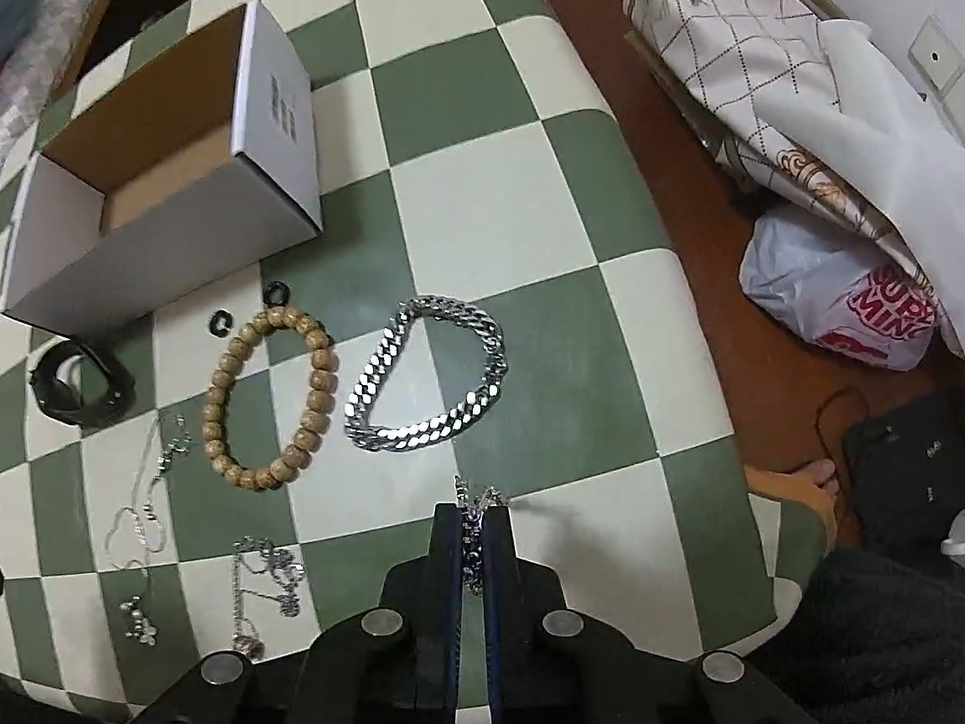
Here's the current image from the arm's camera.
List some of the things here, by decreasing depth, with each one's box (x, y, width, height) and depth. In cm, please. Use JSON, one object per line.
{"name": "white plastic bag", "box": [739, 205, 198, 166], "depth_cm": 47.0}
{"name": "white cardboard box", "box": [3, 2, 319, 336], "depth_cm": 26.6}
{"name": "small black ring", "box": [262, 280, 29, 27], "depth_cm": 23.4}
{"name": "silver chain necklace", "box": [103, 414, 90, 233], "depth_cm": 22.7}
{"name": "silver chain necklace", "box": [232, 536, 73, 125], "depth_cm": 21.3}

